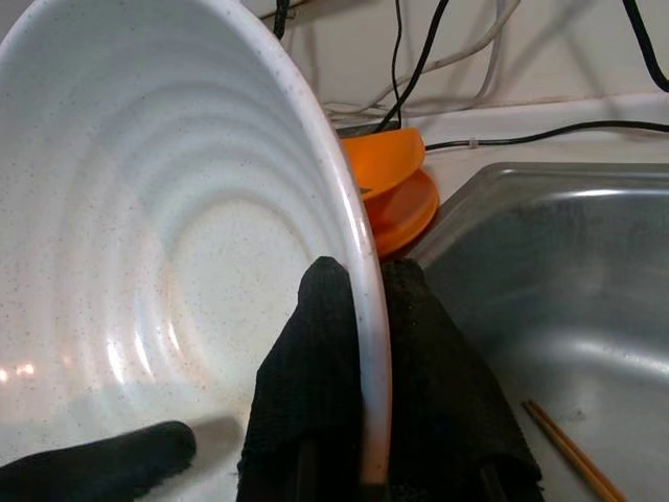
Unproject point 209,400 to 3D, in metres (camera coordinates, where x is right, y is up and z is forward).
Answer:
(-0.043, -0.054, 0.146)

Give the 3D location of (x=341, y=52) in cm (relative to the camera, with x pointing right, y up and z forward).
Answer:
(1.1, 25.9, 55.5)

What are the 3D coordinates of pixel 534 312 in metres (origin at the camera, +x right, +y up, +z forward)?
(0.184, -0.060, 0.378)

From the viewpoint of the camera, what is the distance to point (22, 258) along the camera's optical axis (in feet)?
0.500

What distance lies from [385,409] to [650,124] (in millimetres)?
421

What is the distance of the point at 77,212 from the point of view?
0.511 feet

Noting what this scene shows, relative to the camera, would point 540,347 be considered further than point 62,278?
Yes

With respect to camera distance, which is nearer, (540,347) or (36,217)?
(36,217)

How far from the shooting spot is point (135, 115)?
0.134 metres

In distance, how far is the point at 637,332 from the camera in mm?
355

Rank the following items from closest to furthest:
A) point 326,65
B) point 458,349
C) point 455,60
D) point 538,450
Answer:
point 458,349, point 538,450, point 455,60, point 326,65

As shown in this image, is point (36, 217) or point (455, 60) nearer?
point (36, 217)

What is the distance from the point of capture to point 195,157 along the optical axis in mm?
136

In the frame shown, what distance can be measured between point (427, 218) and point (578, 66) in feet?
0.720

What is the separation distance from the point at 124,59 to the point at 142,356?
0.106m

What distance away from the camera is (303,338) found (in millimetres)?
66

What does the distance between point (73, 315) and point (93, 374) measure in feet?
0.080

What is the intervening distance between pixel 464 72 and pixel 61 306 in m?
0.450

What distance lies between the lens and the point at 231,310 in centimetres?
14.4

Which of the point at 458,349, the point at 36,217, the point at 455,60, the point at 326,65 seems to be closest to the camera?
the point at 458,349

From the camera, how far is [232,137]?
0.122 m

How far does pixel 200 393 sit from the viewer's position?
0.487 feet

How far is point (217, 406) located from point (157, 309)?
4.6cm
